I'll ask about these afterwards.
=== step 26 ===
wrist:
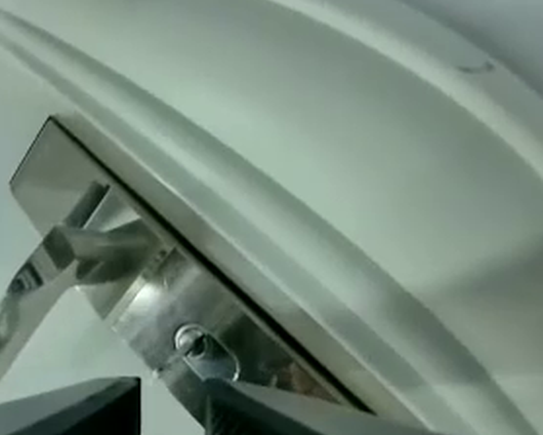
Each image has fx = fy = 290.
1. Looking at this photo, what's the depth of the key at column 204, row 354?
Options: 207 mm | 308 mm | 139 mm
139 mm
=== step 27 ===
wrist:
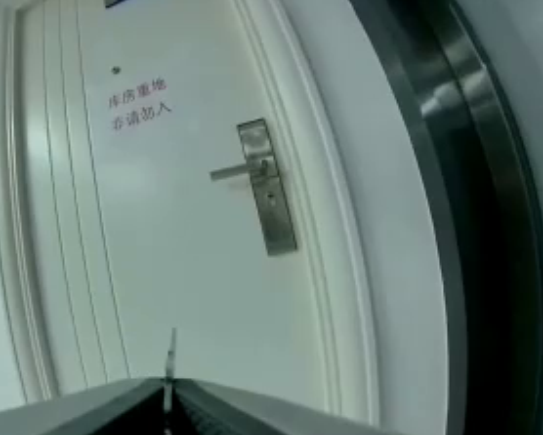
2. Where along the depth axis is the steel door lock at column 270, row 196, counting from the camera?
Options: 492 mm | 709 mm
709 mm
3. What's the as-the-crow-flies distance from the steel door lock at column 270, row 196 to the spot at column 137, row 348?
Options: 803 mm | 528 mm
528 mm
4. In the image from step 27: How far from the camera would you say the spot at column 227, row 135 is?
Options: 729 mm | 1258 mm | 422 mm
729 mm
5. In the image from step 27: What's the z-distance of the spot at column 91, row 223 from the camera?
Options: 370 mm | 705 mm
705 mm
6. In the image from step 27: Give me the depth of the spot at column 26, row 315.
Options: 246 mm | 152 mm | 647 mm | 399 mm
647 mm
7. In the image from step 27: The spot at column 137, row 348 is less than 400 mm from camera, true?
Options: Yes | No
No
